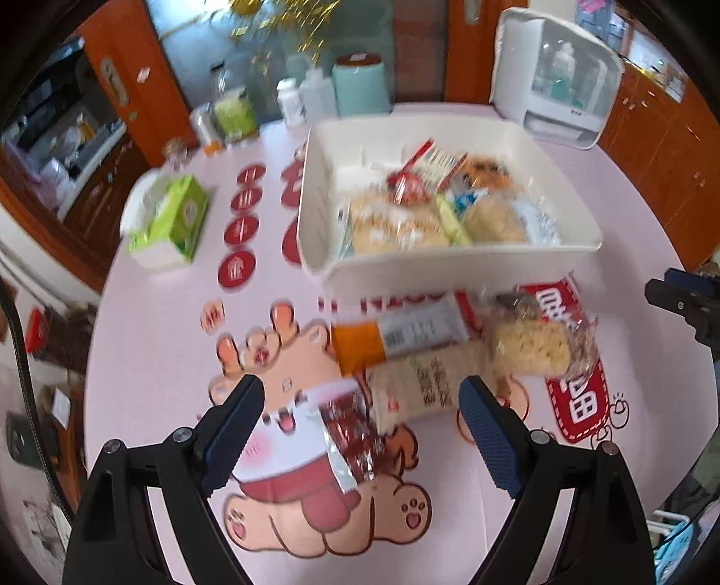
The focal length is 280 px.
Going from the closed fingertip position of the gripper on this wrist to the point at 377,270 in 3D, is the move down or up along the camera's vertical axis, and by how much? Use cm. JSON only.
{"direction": "up", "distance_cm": 6.3}

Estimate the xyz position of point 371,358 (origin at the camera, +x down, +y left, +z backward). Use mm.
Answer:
(49, -12, -247)

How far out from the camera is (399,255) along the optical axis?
209 mm

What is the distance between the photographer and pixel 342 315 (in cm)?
28.5

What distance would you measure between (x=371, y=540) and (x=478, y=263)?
27.1cm

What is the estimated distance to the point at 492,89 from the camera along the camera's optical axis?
43.4cm

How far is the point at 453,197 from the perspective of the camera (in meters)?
0.307

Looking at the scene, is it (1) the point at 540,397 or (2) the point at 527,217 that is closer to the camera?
(1) the point at 540,397

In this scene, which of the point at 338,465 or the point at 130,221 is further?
the point at 130,221

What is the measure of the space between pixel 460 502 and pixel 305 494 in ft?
0.468

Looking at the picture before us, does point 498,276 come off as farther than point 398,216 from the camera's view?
No

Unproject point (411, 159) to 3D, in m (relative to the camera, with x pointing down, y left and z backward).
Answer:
(-0.209, -0.076, -0.356)

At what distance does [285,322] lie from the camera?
11.29 inches

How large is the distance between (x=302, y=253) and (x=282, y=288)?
0.292ft

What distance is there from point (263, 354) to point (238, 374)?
0.116 ft

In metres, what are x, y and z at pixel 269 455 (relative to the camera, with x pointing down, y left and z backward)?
(0.143, 0.084, -0.227)

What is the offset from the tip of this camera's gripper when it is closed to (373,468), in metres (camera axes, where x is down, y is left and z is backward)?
(0.109, -0.014, -0.082)

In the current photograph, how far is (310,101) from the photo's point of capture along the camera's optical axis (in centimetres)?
40.2

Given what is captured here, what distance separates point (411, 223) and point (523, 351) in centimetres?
17.2

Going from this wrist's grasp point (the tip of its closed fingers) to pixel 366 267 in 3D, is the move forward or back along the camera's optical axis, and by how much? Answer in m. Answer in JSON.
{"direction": "forward", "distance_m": 0.090}

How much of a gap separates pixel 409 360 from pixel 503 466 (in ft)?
0.583

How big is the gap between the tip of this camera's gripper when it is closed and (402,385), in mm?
117

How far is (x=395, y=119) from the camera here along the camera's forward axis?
31.4cm

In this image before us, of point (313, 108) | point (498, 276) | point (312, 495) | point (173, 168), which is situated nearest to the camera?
point (312, 495)

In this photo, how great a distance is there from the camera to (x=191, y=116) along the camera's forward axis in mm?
380

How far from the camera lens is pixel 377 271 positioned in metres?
0.230

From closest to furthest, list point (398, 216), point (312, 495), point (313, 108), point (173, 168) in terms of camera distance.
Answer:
point (312, 495) → point (398, 216) → point (313, 108) → point (173, 168)
